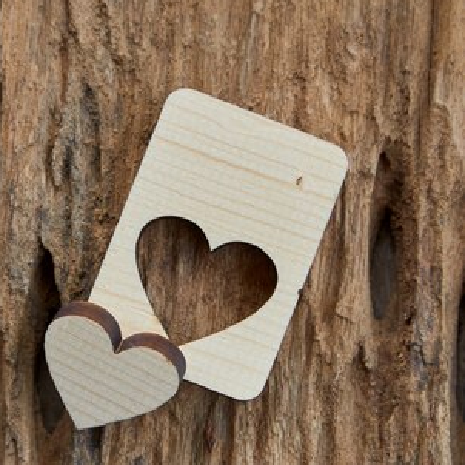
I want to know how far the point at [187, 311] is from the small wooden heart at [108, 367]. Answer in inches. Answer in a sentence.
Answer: In the real scene, the point at [187, 311] and the small wooden heart at [108, 367] are separated by 1.1 inches, point to point.
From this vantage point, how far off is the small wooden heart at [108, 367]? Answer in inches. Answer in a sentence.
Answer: The range from the camera to the small wooden heart at [108, 367] is 12.6 inches.
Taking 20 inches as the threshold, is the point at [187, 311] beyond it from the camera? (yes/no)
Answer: No.
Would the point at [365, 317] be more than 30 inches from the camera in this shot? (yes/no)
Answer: No.
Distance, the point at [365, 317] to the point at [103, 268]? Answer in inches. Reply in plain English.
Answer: Straight-line distance, the point at [365, 317] to the point at [103, 268]: 2.4 inches.
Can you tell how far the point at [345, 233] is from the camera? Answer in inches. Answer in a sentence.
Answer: Relative to the camera, the point at [345, 233] sits at a depth of 13.4 inches.
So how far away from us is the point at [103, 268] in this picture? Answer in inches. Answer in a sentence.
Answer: The camera sees the point at [103, 268] at a depth of 12.9 inches.
